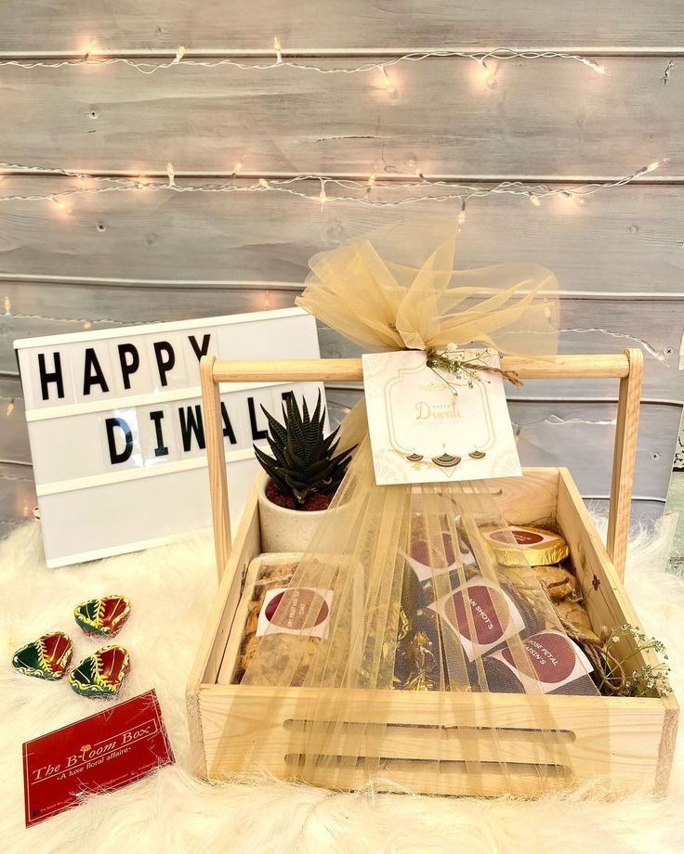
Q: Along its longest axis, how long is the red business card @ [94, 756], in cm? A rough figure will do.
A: About 10 centimeters.
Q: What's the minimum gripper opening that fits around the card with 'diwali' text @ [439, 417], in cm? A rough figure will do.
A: About 9 centimeters.
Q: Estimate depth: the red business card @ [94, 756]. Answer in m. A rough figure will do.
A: About 0.67 meters.
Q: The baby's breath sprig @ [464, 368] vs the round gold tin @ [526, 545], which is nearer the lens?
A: The baby's breath sprig.
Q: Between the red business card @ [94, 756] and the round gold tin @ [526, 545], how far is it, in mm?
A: About 356 millimeters.
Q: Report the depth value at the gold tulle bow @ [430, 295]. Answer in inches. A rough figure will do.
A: About 25 inches.
